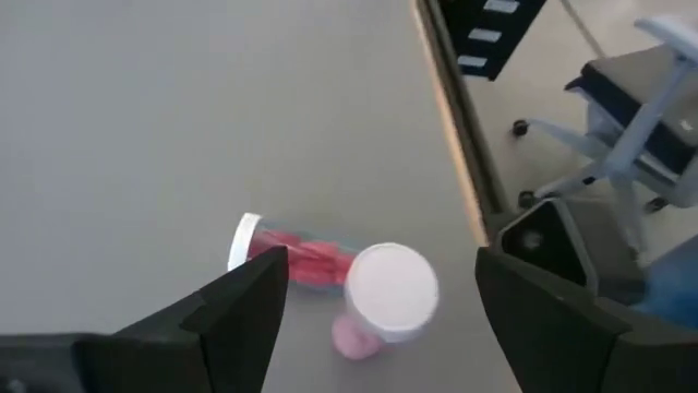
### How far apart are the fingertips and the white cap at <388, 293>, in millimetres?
13 millimetres

